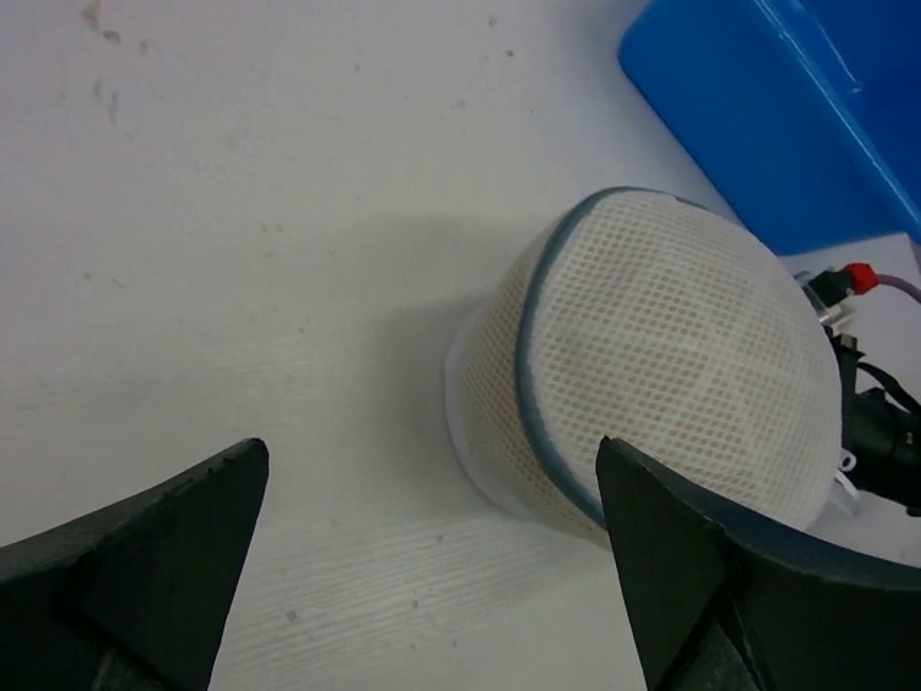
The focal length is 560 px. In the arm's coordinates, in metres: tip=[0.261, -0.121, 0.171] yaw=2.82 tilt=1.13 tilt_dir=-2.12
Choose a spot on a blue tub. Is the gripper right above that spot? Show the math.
Blue tub: at (792, 97)
Going straight down, the gripper lands at: (311, 464)
Error right in the image ≈ 0.297 m
Error up in the image ≈ 0.257 m
Image right, in the arm's axes = (cos(yaw), sin(yaw)) = (cos(2.82), sin(2.82)) = (-0.949, 0.316)
Image up, in the arm's axes = (-sin(yaw), cos(yaw)) = (-0.316, -0.949)
Move = error right · image right + error up · image up = 0.297 · (-0.949, 0.316) + 0.257 · (-0.316, -0.949) = (-0.363, -0.150) m
New position = tip + move = (0.261, -0.121) + (-0.363, -0.150) = (-0.102, -0.271) m
Length of the move = √((-0.363)² + (-0.150)²) = 0.393 m
Lined up (within 0.02 m)? 0.393 ≥ 0.02, so no
